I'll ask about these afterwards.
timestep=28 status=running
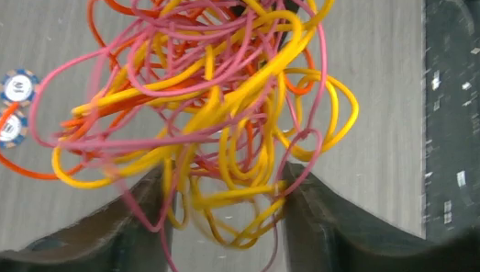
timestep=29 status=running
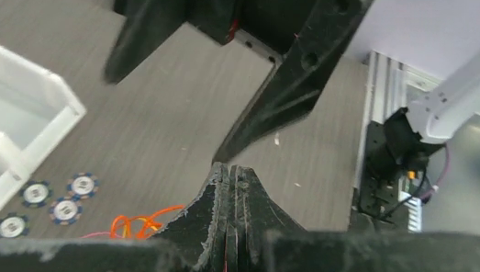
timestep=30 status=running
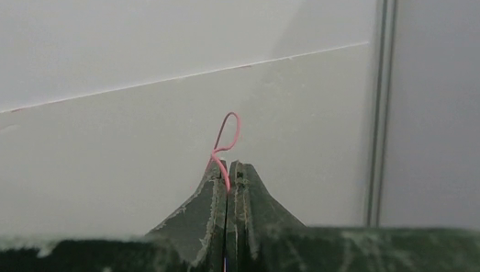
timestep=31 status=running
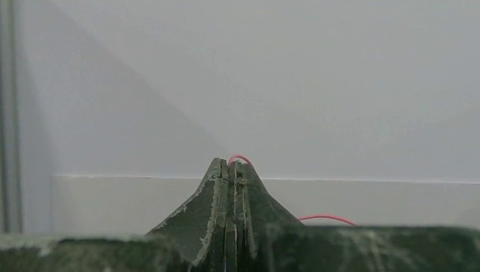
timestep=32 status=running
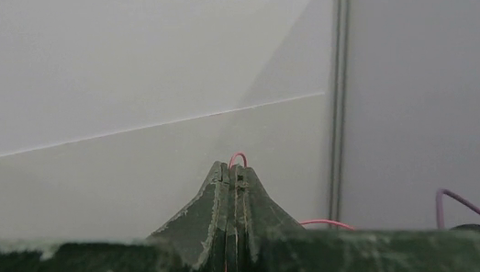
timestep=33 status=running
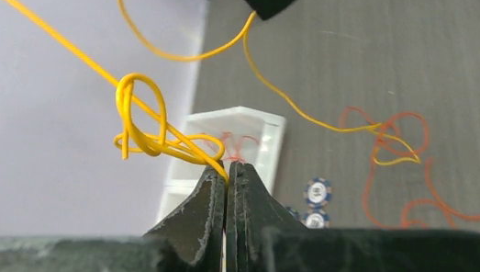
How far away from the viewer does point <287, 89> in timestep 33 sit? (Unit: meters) 0.635 m
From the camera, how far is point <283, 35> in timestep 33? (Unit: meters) 0.688 m
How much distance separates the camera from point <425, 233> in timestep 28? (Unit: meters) 0.352 m
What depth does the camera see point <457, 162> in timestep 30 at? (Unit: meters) 0.795 m
